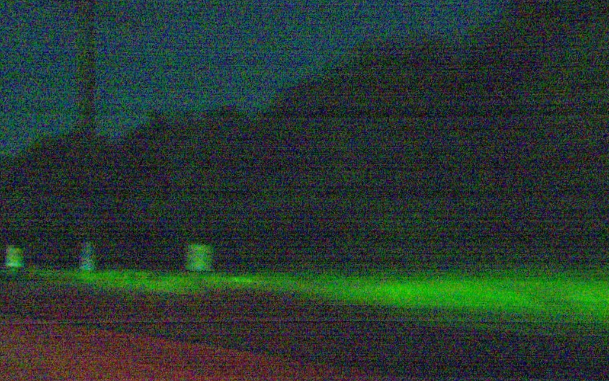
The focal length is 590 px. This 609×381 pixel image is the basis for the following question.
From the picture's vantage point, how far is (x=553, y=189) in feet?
87.1

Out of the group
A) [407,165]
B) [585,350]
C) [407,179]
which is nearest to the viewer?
[585,350]

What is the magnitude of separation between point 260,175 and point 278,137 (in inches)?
188

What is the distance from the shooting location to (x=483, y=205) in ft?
101

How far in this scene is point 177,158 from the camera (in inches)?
1837

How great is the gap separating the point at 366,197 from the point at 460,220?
5.10m

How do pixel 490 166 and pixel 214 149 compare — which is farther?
pixel 214 149

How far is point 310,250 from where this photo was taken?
38.3 metres

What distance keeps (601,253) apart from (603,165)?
5134 millimetres

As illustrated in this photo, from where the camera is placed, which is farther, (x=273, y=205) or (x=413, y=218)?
(x=273, y=205)

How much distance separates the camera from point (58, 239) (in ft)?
182

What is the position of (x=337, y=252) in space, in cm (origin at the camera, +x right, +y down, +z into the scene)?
(189, 345, 3332)

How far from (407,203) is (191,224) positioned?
17525mm

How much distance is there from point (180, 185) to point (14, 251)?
81.8 ft

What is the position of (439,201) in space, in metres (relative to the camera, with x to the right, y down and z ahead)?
(6.88, 0.53, 29.77)

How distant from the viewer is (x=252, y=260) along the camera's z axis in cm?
3844

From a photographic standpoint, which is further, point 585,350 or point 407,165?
point 407,165

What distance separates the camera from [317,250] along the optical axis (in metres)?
38.6

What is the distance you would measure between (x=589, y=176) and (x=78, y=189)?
140ft

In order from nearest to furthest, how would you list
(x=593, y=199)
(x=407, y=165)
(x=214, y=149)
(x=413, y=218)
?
(x=593, y=199)
(x=413, y=218)
(x=407, y=165)
(x=214, y=149)

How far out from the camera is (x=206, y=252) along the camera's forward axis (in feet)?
127

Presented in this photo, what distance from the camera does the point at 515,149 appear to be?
29575 millimetres

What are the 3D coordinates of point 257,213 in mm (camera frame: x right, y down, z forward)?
(-2928, 1467, 37548)
